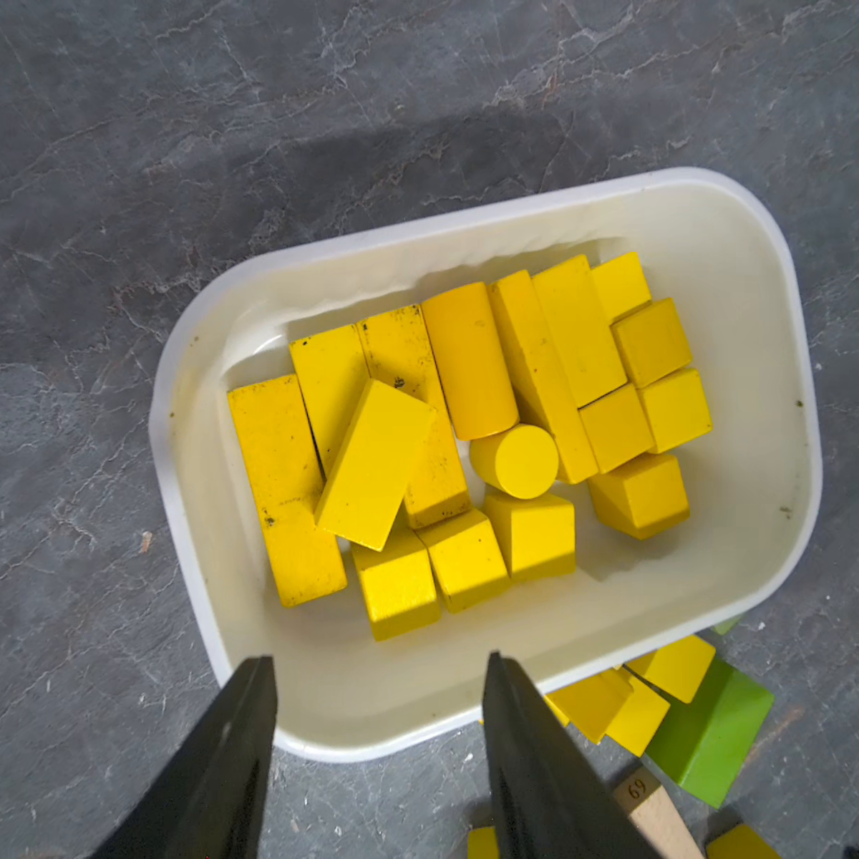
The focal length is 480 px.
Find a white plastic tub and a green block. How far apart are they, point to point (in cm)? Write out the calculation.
White plastic tub: pixel (371, 696), depth ~ 18.2 cm
Green block: pixel (706, 735), depth ~ 23.4 cm
Gap across the image ~ 17.0 cm
Depth gap = 23.4 - 18.2 = 5.2 cm
Straight-line distance = sqrt(gap across the image**2 + depth gap**2) = sqrt(17.0**2 + 5.2**2) = 17.8 cm
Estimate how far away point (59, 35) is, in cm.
19.6
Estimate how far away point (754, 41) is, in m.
0.26
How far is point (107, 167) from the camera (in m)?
0.20
